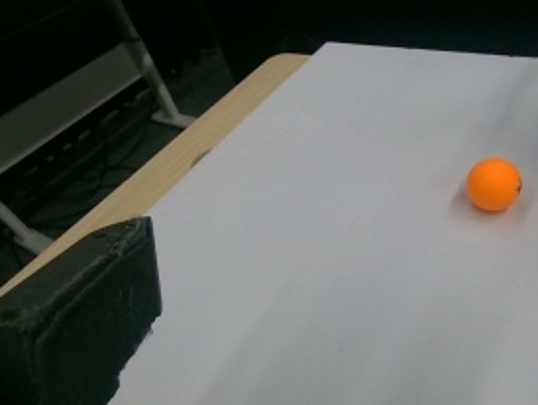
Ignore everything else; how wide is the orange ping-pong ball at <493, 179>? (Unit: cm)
~4 centimetres
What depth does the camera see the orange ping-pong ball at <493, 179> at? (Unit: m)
~0.31 metres
